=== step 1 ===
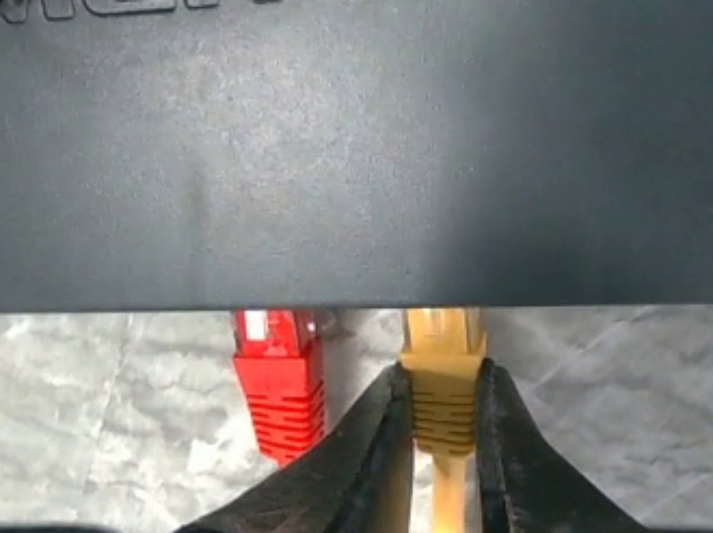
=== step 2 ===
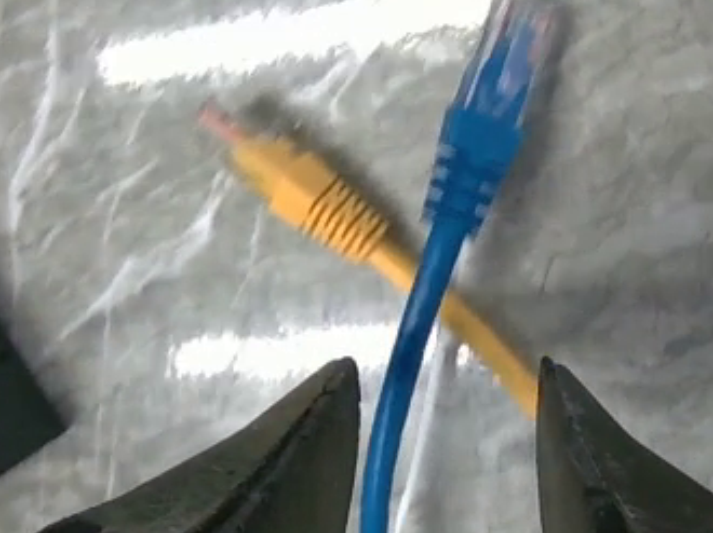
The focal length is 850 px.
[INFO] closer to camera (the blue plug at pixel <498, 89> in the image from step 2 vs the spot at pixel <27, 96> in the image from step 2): The blue plug at pixel <498, 89> in the image from step 2
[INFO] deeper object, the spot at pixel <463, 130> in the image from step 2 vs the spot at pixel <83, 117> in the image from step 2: The spot at pixel <83, 117> in the image from step 2
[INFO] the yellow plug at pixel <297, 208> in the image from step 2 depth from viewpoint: 17cm
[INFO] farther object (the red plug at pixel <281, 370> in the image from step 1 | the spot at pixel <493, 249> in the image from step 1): The red plug at pixel <281, 370> in the image from step 1
